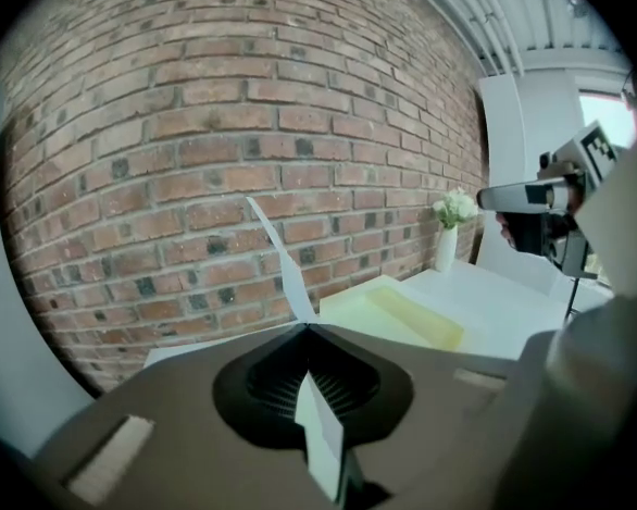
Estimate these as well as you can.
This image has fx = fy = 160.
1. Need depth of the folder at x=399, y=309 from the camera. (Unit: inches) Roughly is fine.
15 inches.
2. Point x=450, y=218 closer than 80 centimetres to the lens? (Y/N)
Y.
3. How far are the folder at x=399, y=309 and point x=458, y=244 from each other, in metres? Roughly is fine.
0.78 metres.
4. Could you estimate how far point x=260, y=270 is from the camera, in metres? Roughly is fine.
0.34 metres.
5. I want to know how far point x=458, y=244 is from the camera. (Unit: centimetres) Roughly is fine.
82 centimetres.
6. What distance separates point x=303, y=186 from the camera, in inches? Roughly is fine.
13 inches.
